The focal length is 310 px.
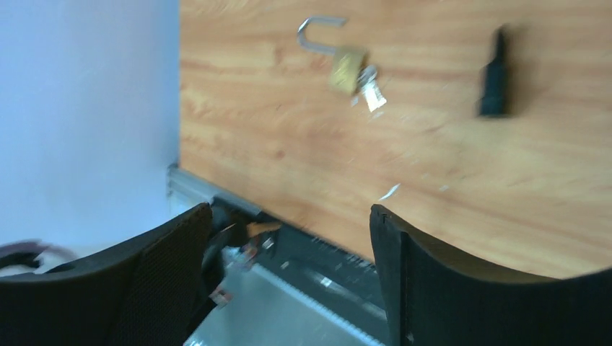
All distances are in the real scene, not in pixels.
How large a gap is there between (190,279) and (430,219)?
34.2 centimetres

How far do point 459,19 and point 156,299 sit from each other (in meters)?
0.387

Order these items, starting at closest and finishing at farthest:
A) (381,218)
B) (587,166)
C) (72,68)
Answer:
(381,218) < (587,166) < (72,68)

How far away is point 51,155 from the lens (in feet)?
2.005

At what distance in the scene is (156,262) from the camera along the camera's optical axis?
0.306 ft

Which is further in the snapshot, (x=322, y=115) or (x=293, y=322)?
(x=293, y=322)

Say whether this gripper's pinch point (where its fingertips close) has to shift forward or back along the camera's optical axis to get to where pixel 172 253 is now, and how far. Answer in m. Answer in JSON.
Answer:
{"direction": "back", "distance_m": 0.044}

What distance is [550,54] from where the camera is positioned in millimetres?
294

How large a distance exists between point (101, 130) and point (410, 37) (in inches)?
25.23

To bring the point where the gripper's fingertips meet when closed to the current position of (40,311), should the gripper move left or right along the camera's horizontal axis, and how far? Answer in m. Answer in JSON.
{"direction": "left", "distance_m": 0.039}

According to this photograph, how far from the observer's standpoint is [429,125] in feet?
1.237

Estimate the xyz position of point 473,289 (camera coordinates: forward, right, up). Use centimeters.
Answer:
(6.0, 3.3, -2.3)

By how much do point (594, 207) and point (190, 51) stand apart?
71.9 cm

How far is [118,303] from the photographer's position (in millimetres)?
74

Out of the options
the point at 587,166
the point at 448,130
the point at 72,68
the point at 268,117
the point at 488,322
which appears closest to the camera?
the point at 488,322

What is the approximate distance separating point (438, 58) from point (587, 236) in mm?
235

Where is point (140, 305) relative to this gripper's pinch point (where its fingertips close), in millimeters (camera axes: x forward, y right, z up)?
(-65, -39, -17)

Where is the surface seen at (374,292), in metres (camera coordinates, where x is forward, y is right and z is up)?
(0.463, 0.107, -0.181)

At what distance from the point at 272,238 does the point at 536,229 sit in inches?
16.08

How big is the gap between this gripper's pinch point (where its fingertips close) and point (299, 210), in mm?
393

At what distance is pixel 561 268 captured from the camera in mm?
314

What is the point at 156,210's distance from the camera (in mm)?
811

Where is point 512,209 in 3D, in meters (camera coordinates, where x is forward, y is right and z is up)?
(0.333, 0.227, -0.041)

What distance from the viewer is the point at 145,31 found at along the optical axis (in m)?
0.677

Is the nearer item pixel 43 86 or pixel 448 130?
pixel 448 130

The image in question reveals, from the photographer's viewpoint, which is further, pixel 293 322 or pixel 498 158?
pixel 293 322

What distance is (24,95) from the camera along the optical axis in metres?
0.558
